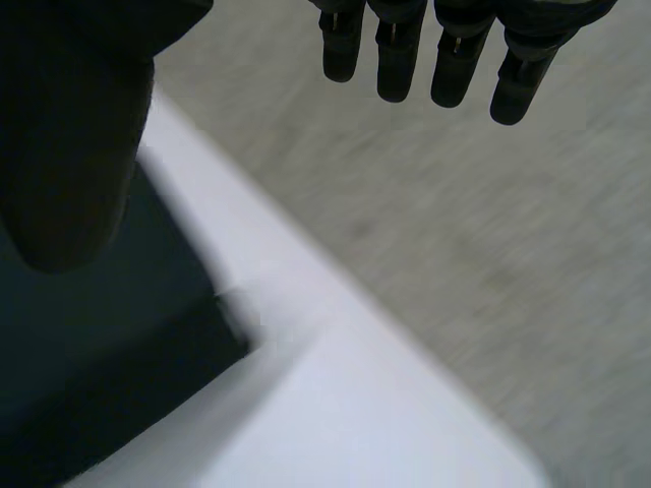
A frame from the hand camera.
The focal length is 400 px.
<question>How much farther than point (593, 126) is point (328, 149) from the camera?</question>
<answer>About 11.5 centimeters</answer>
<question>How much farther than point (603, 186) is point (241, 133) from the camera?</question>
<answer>About 14.6 centimeters</answer>
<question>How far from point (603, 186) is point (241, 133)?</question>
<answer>About 49.8 centimeters</answer>
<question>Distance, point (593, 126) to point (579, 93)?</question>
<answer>About 4.3 centimeters</answer>
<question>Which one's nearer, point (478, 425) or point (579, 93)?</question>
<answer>Point (579, 93)</answer>
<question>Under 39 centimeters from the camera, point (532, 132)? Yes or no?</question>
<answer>No</answer>
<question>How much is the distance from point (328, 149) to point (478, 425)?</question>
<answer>About 44.0 centimeters</answer>
